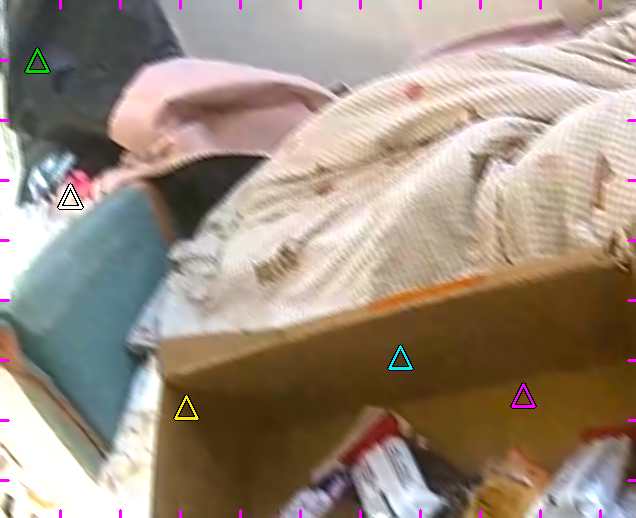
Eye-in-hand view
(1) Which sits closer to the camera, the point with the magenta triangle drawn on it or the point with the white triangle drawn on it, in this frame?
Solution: point with the magenta triangle drawn on it
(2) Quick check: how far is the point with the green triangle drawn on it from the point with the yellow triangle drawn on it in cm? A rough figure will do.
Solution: 100
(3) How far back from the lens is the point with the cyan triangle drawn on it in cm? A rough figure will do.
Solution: 34
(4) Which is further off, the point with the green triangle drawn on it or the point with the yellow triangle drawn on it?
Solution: point with the green triangle drawn on it
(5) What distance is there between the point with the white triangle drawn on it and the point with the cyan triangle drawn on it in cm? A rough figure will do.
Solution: 94
